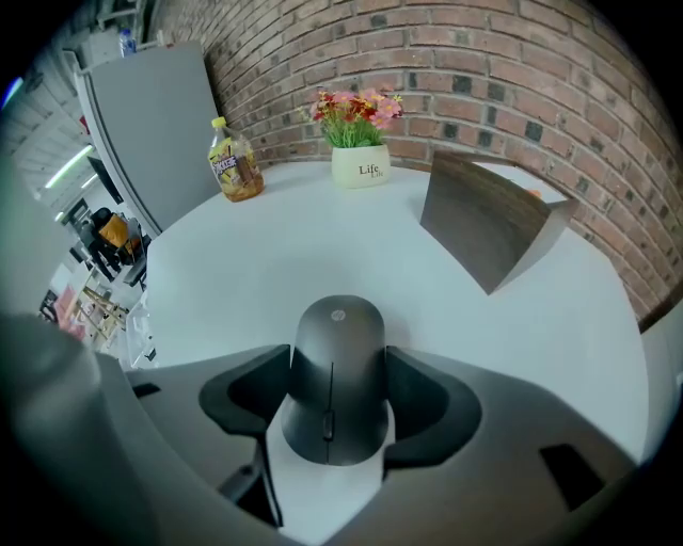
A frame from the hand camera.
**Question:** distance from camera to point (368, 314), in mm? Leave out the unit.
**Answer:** 100

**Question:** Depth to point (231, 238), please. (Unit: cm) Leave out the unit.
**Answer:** 23.9

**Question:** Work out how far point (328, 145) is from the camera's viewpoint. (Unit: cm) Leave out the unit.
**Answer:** 46.5

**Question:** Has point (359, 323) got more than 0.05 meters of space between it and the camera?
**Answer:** Yes.

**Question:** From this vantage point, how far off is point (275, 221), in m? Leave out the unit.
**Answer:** 0.253

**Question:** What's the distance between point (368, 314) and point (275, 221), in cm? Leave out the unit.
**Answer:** 22.6

